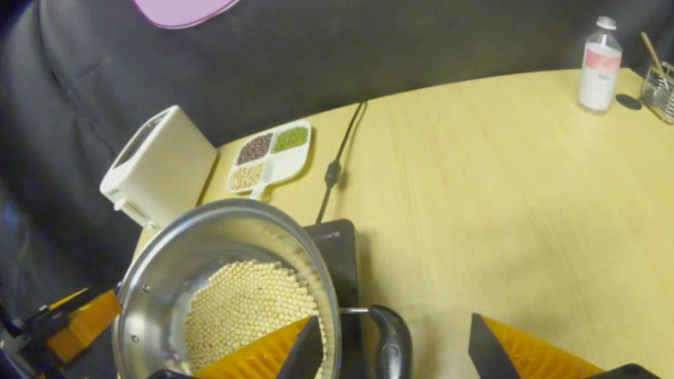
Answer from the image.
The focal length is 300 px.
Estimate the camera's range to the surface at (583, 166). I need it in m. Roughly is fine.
0.29 m

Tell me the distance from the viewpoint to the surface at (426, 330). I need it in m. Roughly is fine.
0.24 m

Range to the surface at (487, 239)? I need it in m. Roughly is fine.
0.28 m

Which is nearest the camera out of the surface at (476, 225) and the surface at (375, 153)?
the surface at (476, 225)

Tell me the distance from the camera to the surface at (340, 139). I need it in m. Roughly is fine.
0.49 m

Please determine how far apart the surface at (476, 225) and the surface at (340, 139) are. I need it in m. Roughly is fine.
0.28 m

